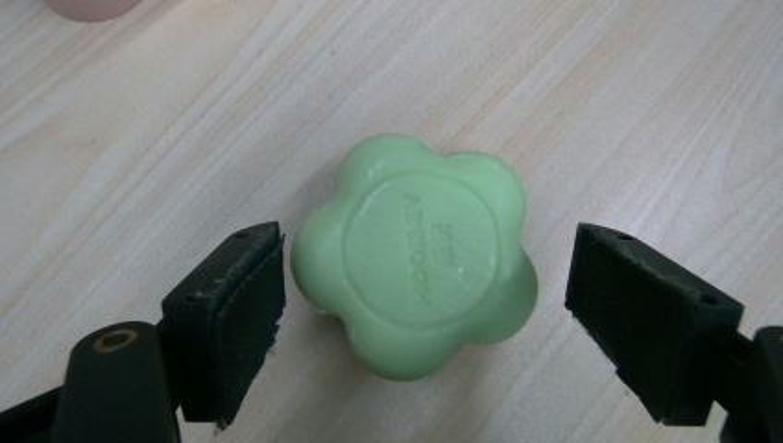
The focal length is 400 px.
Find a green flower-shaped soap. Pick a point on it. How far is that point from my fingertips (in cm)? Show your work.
Where the fingertips would meet: at (425, 248), depth ≈ 11.4 cm
Green flower-shaped soap: at (416, 253), depth ≈ 9.6 cm
Forward = object depth - fingertip depth = 9.6 - 11.4 = -1.8 cm
Right of the fingertips ≈ -0.4 cm
Down from the fingertips ≈ 0.0 cm
Distance = √(forward² + right² + down²) = √((-1.8)² + (-0.4)² + 0.0²) = 1.8 cm
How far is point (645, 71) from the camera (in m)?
0.144
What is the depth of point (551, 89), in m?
0.142
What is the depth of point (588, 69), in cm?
14.3
